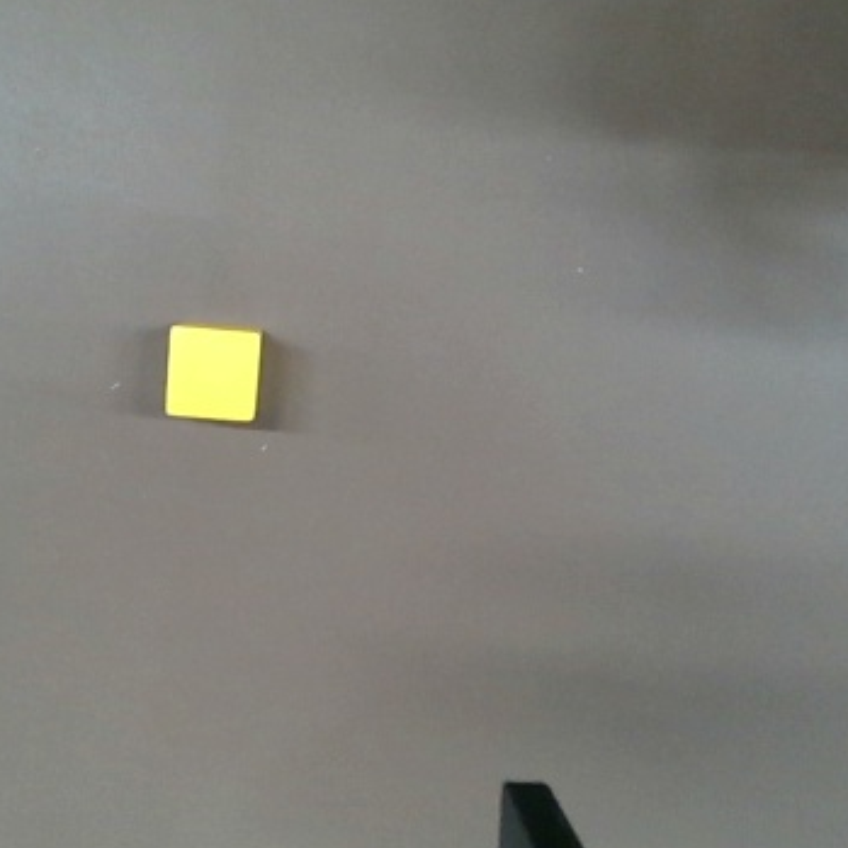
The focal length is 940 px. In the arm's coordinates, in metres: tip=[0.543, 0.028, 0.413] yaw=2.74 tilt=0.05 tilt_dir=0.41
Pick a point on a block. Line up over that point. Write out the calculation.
Block: at (212, 375)
Spot straight below the gripper: (294, 457)
Error right in the image ≈ -0.044 m
Error up in the image ≈ 0.052 m
Image right, in the arm's axes = (cos(yaw), sin(yaw)) = (cos(2.74), sin(2.74)) = (-0.920, 0.391)
Image up, in the arm's axes = (-sin(yaw), cos(yaw)) = (-0.391, -0.920)
Move = error right · image right + error up · image up = -0.044 · (-0.920, 0.391) + 0.052 · (-0.391, -0.920) = (0.020, -0.065) m
Target = tip + move = (0.543, 0.028) + (0.020, -0.065) = (0.563, -0.037) m
Distance to move = √(0.020² + (-0.065)²) = 0.068 m
Lined up before the move (within 0.02 m)? 0.068 ≥ 0.02, so no
